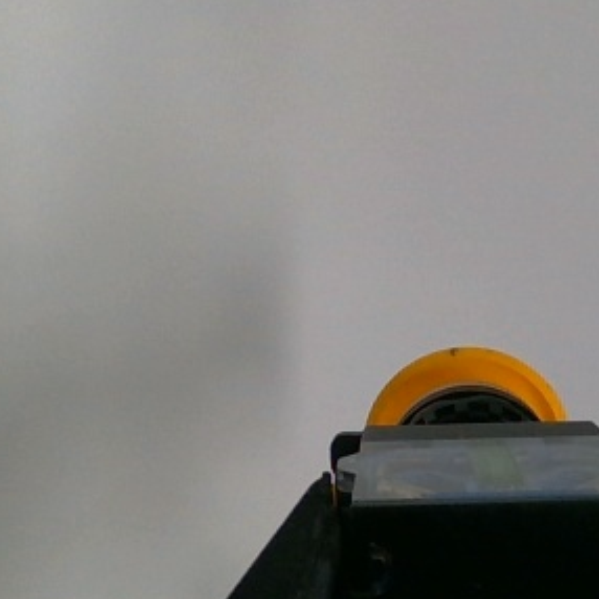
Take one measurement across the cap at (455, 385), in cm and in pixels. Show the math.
True size: about 2.7 cm
Edges: (383, 387), (550, 383)
Size in the image = sqrt((550 - 383)^2 + (387 - 383)^2) = 167 px
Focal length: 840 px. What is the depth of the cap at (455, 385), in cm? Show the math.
Depth = focal length * true size / size in the image = 840 * 2.7 / 167 = 13.6 cm
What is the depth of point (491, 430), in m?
0.11
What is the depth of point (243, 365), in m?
0.24
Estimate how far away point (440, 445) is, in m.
0.10
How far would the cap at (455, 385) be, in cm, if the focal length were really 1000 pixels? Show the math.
Depth = focal length * true size / size in the image = 1000 * 2.7 / 167 = 16.2 cm
